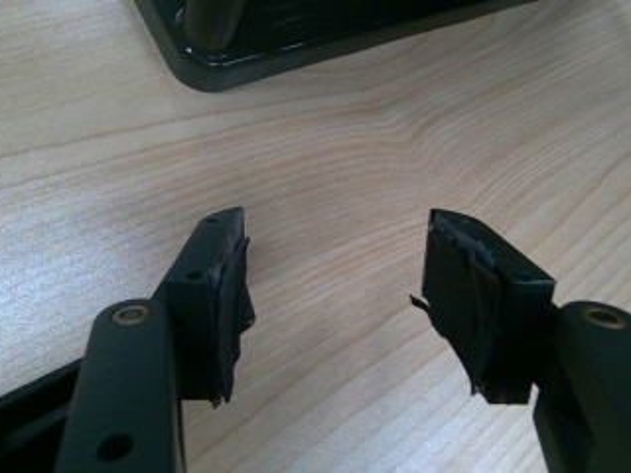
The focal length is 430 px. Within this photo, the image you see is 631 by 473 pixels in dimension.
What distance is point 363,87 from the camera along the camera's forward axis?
0.163 m

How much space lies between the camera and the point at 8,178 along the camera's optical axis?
4.23 inches

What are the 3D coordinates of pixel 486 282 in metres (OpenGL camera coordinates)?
(0.030, -0.008, -0.076)

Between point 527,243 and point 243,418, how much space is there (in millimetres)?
129

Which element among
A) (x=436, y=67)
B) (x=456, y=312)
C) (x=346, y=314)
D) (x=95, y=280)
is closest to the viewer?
(x=456, y=312)

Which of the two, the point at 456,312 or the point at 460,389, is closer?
the point at 456,312

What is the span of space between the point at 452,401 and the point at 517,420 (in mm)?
28

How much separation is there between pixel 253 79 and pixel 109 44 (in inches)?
1.79

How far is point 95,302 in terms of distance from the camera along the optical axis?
0.108 meters

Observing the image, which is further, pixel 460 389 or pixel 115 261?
pixel 460 389

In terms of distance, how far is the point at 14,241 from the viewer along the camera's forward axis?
4.11 inches

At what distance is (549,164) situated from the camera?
193 millimetres

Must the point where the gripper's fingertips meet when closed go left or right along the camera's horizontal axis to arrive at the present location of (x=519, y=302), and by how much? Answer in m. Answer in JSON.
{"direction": "right", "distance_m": 0.029}

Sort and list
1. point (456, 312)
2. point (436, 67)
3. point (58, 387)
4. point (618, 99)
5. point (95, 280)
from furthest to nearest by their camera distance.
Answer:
point (618, 99) → point (436, 67) → point (95, 280) → point (456, 312) → point (58, 387)

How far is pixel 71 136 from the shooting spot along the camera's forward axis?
0.383ft

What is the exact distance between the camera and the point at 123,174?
11.9cm

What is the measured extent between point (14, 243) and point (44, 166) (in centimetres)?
2.2

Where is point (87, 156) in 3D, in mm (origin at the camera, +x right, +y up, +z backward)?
(-64, 22, -117)

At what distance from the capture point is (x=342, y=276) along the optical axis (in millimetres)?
138

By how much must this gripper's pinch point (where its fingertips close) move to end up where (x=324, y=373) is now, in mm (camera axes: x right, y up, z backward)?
(-2, -39, -16)

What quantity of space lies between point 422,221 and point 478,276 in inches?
3.14

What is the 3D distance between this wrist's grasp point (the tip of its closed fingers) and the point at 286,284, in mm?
26

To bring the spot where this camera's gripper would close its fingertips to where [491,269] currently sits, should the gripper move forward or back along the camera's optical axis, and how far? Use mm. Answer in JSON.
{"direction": "back", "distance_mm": 37}

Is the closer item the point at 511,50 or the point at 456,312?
the point at 456,312

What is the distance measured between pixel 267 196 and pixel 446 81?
9.9cm

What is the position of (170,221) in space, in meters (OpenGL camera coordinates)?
(-0.042, 0.004, -0.121)

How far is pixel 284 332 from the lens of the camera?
0.126m
